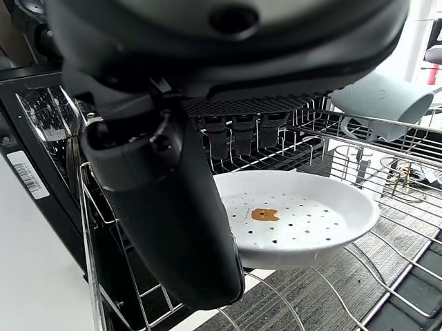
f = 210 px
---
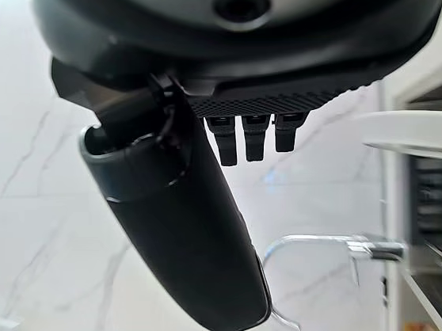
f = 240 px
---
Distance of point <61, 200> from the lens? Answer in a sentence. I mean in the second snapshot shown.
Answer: The depth at point <61, 200> is 825 mm.
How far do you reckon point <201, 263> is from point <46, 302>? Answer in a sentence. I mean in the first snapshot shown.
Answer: The segment joining point <201, 263> and point <46, 302> has a length of 325 mm.
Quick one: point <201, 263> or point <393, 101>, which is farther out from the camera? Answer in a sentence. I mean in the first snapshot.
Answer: From the camera's viewpoint, the farther of point <393, 101> and point <201, 263> is point <393, 101>.
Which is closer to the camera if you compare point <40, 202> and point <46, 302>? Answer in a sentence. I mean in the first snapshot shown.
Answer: Between point <40, 202> and point <46, 302>, the one closer to the camera is point <40, 202>.
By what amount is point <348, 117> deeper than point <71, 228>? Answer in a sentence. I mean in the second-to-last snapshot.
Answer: Behind point <71, 228>, at a greater camera distance, sits point <348, 117>, by 99 mm.
